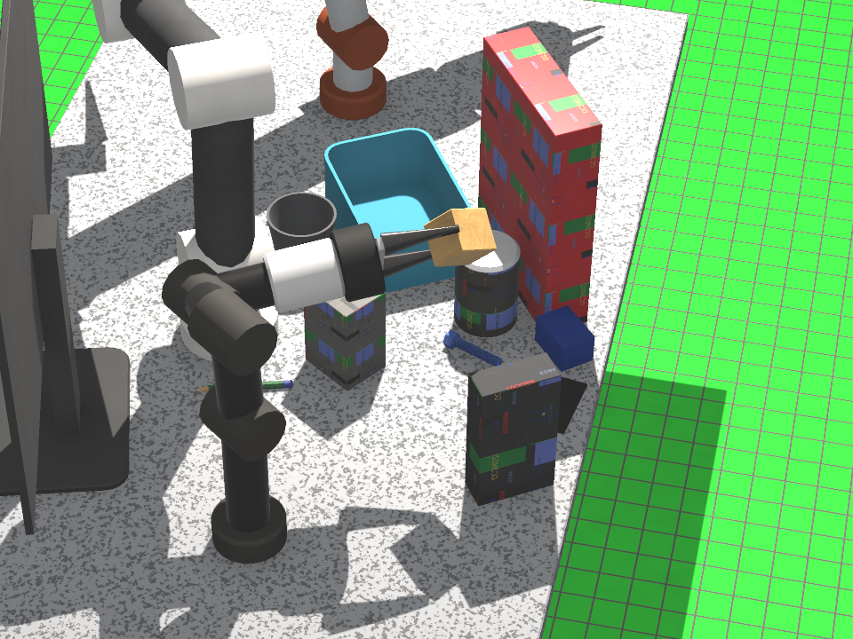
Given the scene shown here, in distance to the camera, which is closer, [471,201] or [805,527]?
[471,201]

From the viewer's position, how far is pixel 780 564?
11.077ft

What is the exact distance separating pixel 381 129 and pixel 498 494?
2.173ft

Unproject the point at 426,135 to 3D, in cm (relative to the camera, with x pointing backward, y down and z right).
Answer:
(-287.3, -22.5, -0.1)

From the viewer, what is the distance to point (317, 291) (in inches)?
95.23

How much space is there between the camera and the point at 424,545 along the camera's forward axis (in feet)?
8.179

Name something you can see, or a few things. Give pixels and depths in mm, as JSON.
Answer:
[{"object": "block", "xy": [564, 338], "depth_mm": 2675}, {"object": "box", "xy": [539, 169], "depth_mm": 2607}]

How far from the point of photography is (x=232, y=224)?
2566 mm

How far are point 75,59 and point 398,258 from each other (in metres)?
1.905

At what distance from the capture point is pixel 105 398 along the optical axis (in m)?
2.637

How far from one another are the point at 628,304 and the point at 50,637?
1.594 meters

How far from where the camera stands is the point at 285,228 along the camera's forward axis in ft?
9.208

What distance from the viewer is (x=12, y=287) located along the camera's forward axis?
222.8cm

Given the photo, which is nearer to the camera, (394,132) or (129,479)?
(129,479)

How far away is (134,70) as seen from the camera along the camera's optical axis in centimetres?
310.2

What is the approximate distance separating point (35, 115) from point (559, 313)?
63.6cm

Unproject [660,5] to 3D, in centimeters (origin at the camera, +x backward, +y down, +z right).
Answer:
(-439.1, -58.7, 43.7)

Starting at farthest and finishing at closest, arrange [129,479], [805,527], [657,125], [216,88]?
1. [805,527]
2. [657,125]
3. [129,479]
4. [216,88]
